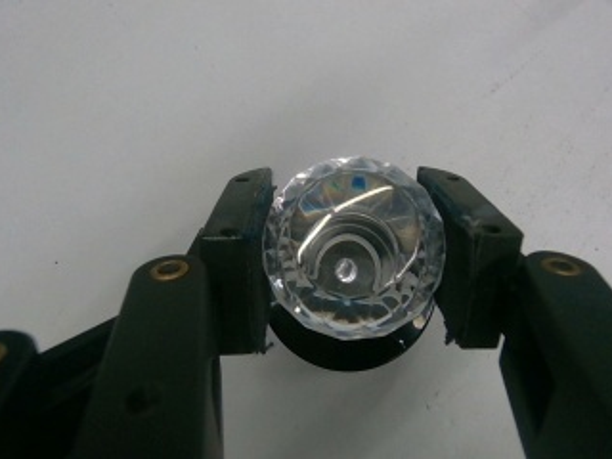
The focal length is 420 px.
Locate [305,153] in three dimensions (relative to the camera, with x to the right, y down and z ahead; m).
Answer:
(0.000, -0.028, 0.156)

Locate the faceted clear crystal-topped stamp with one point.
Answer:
(352, 247)

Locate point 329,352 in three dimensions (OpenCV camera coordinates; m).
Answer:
(0.006, 0.032, 0.106)

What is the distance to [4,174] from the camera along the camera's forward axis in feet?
0.53

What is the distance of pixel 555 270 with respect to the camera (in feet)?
0.24

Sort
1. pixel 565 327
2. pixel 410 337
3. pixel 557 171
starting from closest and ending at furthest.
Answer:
pixel 565 327, pixel 410 337, pixel 557 171

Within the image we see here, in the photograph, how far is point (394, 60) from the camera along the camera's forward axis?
0.536 ft

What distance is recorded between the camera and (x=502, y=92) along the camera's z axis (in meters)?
0.16

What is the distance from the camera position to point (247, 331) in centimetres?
8.5

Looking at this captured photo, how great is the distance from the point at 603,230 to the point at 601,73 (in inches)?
2.53

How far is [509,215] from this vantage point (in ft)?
0.48

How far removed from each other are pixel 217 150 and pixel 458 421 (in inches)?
4.97

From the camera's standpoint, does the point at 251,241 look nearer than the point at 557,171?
Yes

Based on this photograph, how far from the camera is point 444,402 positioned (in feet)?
0.43

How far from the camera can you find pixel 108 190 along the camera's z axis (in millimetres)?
157

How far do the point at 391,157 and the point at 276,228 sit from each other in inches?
3.02

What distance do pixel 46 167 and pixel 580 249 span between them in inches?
7.79

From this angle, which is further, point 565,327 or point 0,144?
point 0,144
